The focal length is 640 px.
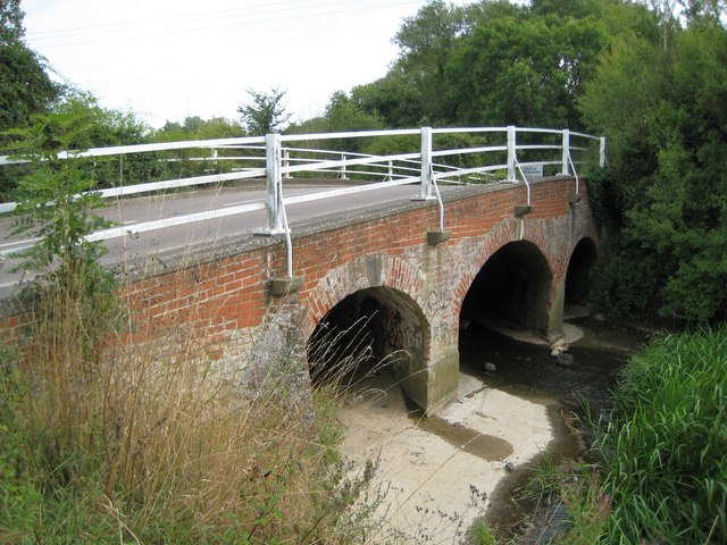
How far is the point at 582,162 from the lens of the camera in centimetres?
1477

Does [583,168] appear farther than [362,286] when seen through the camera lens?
Yes

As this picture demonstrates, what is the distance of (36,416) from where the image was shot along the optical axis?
303 centimetres

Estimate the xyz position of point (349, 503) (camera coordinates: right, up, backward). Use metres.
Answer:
(-0.08, -1.25, -3.45)

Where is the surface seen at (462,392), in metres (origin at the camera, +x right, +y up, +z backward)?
(1.59, -1.92, -10.20)

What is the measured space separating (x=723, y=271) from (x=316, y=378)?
6785 millimetres

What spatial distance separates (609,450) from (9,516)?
6729 millimetres

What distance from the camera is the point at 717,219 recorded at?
11.2m

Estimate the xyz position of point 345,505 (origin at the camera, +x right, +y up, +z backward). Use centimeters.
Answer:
(-9, -124, -339)

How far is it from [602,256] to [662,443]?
9026 mm

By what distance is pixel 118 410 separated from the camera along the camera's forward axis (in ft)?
10.0

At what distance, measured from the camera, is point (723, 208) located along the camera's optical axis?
10258mm

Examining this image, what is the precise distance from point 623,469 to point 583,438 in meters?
2.20

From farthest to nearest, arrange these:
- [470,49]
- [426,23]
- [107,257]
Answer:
[426,23]
[470,49]
[107,257]

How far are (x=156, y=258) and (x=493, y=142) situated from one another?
21.1 m

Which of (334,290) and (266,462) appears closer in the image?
(266,462)

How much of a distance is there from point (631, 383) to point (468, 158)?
1434 centimetres

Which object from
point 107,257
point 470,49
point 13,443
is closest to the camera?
point 13,443

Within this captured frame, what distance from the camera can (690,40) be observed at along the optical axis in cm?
1187

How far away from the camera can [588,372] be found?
37.3ft

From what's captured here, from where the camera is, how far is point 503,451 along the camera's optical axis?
26.6 ft

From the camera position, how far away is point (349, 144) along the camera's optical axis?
3000 cm

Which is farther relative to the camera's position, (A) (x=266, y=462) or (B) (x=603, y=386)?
(B) (x=603, y=386)
